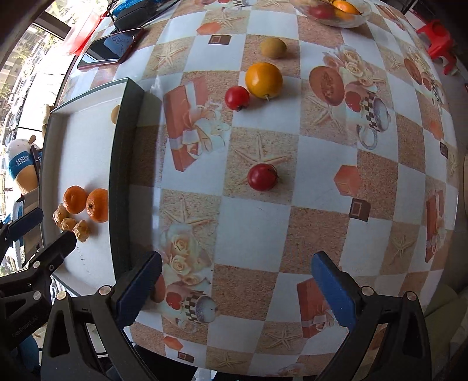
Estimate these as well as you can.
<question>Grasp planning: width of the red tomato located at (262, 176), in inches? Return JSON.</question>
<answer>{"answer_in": 1.0}</answer>
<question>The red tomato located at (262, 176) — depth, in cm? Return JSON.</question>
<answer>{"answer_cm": 13.4}</answer>
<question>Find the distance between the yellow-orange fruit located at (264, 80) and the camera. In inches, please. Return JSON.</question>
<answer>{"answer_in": 4.8}</answer>
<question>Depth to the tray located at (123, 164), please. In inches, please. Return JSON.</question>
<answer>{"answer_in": 6.0}</answer>
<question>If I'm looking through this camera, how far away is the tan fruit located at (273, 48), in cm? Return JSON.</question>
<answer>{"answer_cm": 12.4}</answer>
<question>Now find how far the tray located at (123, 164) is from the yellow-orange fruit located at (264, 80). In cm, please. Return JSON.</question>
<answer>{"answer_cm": 15.2}</answer>
